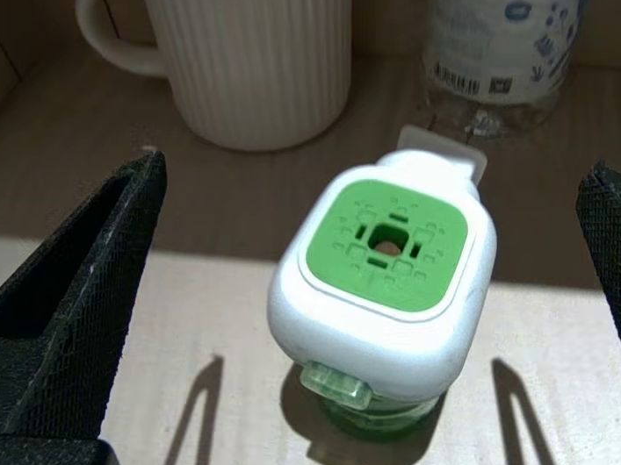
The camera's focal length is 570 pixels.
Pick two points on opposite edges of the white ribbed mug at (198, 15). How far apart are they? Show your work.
True span ≈ 12.7 cm
Endpoints: (75, 15), (351, 15)
Span in pixels = 351 - 75 = 276 px
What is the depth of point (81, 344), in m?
0.08
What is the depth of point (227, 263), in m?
0.23
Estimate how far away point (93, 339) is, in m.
0.08
